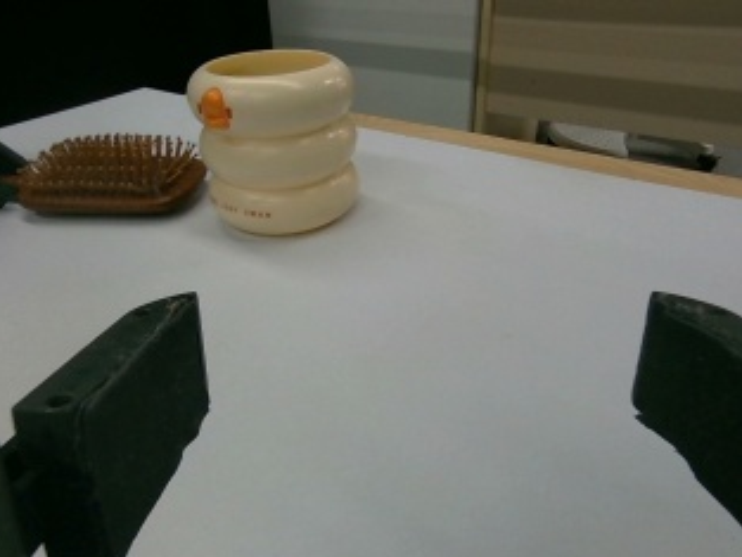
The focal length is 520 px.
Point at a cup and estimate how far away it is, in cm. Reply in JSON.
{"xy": [271, 95], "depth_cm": 28.4}
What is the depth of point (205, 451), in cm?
20.0
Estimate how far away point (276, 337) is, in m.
0.26
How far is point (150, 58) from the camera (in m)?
1.49
